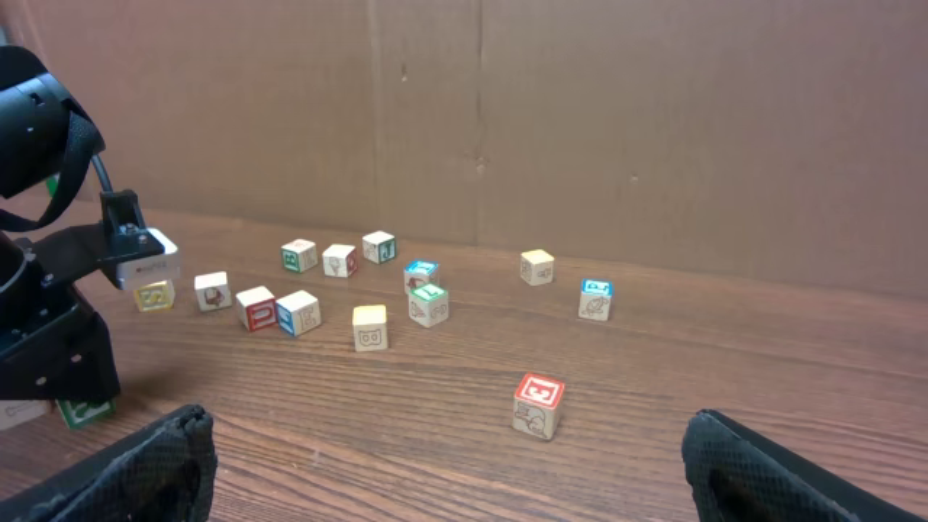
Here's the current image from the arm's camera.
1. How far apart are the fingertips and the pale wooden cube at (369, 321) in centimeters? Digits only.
34.1
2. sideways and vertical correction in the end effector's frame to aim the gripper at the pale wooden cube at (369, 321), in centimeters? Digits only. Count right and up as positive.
[-8.4, -15.6]
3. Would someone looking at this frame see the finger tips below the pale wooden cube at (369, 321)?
yes
